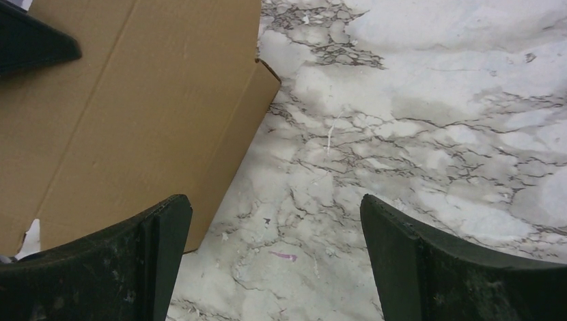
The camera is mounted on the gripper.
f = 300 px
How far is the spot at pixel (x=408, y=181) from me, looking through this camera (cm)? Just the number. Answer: 23.5
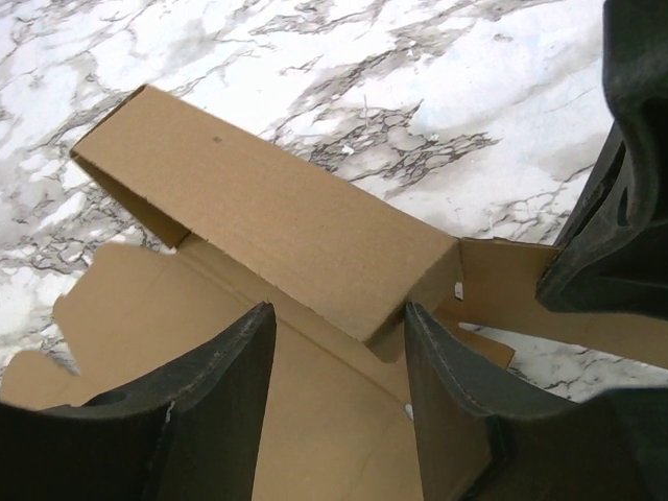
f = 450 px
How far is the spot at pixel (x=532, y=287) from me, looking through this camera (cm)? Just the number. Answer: 17.1
